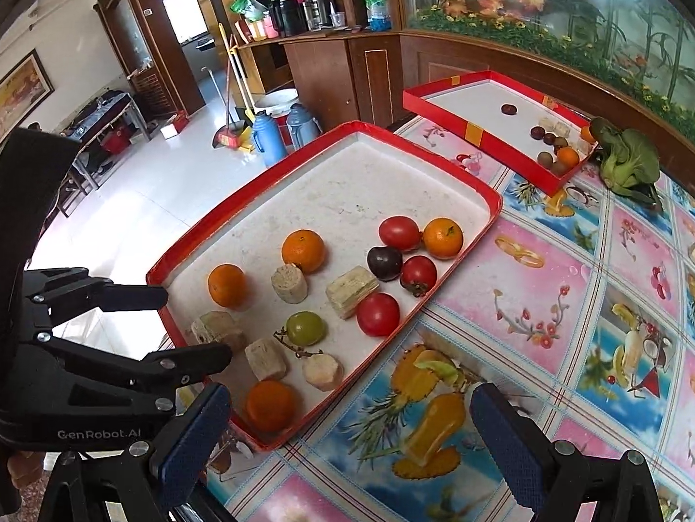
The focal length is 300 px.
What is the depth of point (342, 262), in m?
0.25
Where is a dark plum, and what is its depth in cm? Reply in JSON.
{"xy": [384, 262], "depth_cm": 22.9}
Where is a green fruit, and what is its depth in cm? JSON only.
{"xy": [306, 329], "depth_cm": 20.9}
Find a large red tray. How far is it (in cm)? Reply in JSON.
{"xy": [463, 182], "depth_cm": 27.0}
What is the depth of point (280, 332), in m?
0.22
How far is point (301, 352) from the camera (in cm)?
20.9
